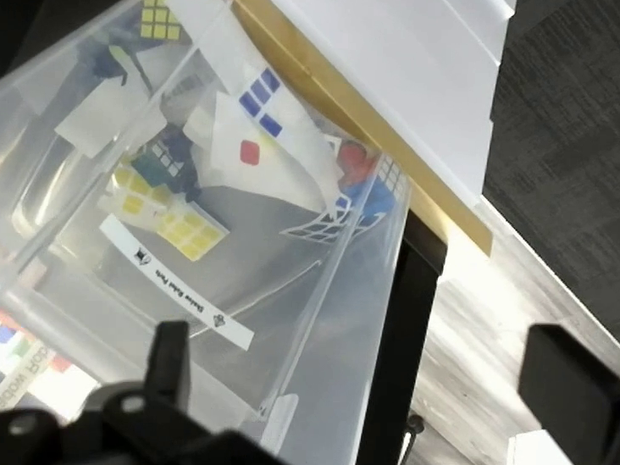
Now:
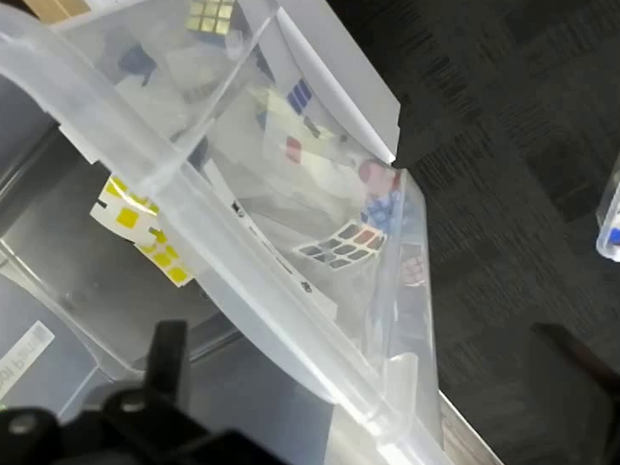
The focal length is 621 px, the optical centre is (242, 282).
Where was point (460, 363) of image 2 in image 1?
[591, 256]
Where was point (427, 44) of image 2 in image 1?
out of view
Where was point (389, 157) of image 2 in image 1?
[506, 11]
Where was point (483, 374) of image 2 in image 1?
[618, 268]
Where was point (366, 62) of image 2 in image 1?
out of view
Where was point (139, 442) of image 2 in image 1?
on the gripper
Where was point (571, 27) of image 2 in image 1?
out of view
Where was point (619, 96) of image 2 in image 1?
out of view
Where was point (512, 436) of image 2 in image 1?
out of view
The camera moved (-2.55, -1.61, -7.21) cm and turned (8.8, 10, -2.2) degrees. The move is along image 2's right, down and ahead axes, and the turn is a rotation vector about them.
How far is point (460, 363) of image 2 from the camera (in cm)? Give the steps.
Same point in image 1: (591, 256)
Lens distortion: small
With the camera's turn undone = (591, 256) rotated by (-8.8, -10, 2.2) degrees = (460, 361)
Parallax in y = 361 − 363 = -2 px, too small to triangulate
Estimated depth ≈ 175.1 cm
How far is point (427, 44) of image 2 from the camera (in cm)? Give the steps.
Same point in image 1: out of view, so can't triangulate
Estimated depth ≈ 130.5 cm
